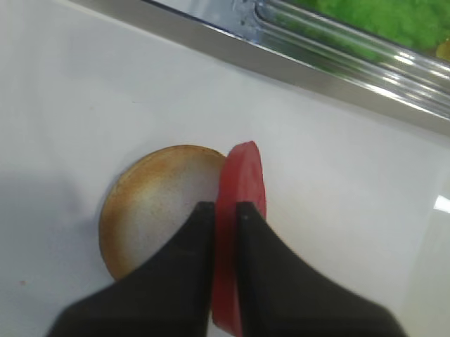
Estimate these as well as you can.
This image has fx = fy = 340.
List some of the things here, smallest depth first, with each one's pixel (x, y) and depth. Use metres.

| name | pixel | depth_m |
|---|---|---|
| green shredded lettuce | [420, 25] | 0.181 |
| metal tray | [283, 41] | 0.189 |

